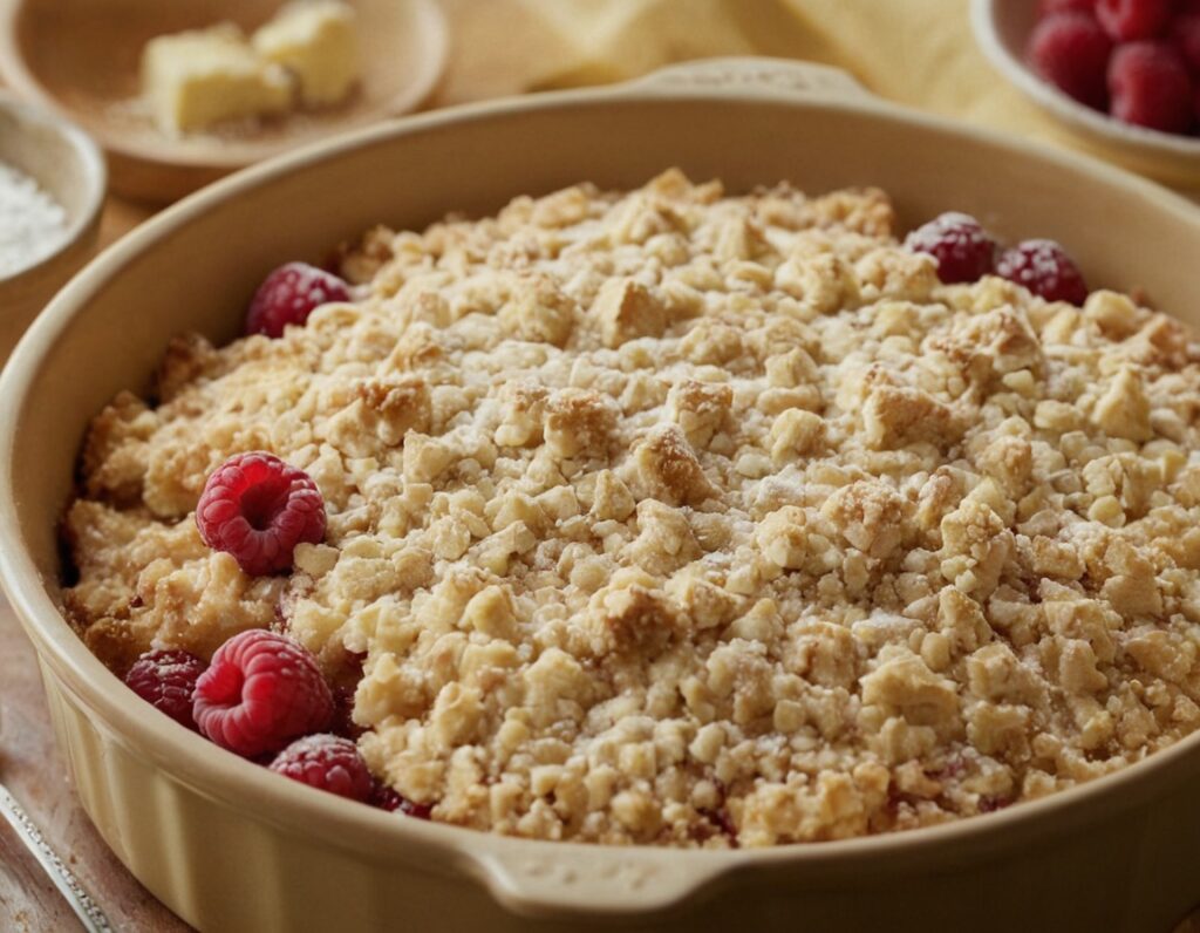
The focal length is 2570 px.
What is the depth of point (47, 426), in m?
0.459
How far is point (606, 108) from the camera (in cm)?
54.4
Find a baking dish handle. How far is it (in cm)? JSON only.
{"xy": [593, 879], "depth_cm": 35.9}
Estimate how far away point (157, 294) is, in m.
0.496
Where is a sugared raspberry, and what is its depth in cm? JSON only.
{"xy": [261, 694], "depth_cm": 39.7}
